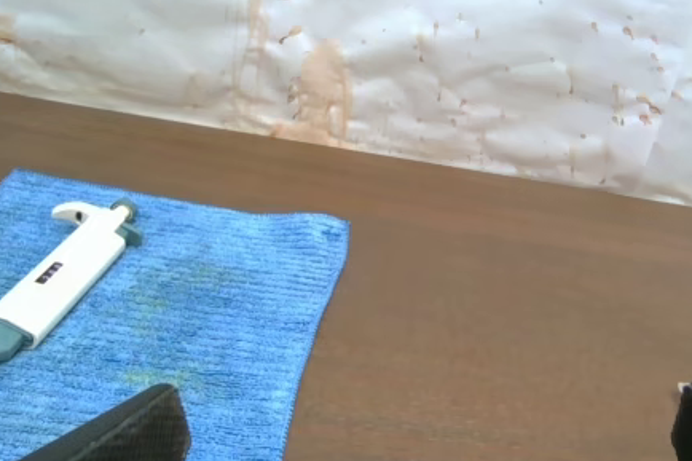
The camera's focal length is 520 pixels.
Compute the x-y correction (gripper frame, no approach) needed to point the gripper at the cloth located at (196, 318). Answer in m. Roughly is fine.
0.16 left, 0.13 down

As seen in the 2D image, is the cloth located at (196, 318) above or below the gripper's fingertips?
above

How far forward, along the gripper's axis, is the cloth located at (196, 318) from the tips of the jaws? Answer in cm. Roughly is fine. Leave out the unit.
20

